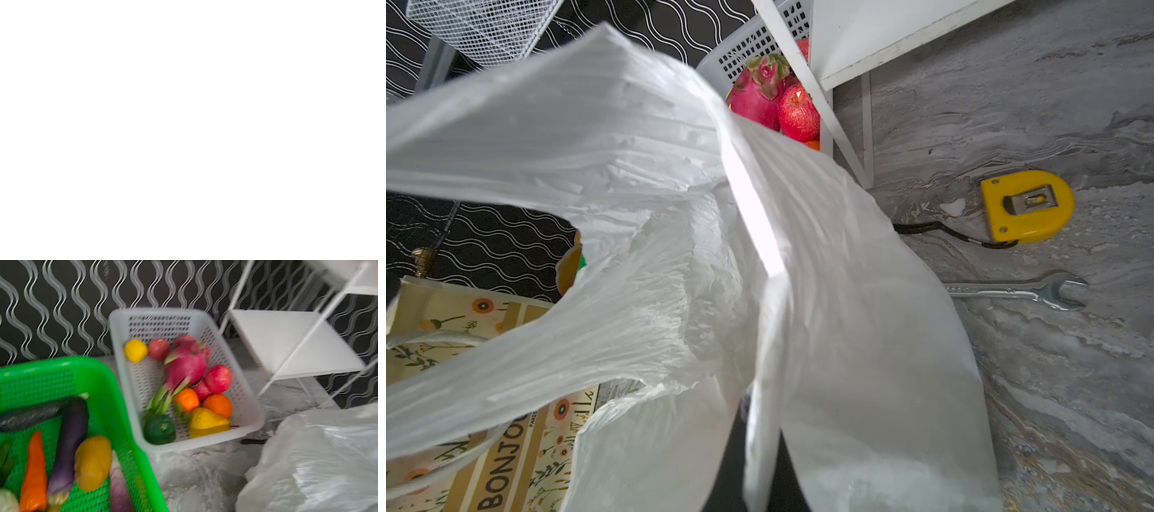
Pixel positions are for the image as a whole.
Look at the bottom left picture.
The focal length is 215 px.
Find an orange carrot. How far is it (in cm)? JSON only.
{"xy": [34, 473], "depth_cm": 34.3}
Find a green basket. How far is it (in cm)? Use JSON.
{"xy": [45, 368], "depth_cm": 38.7}
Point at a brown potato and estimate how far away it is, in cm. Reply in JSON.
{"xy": [93, 462], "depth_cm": 34.8}
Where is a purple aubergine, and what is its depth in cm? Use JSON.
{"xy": [69, 450], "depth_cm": 36.8}
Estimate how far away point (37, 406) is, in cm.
40.3
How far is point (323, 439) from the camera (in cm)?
28.1
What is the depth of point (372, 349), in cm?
60.4
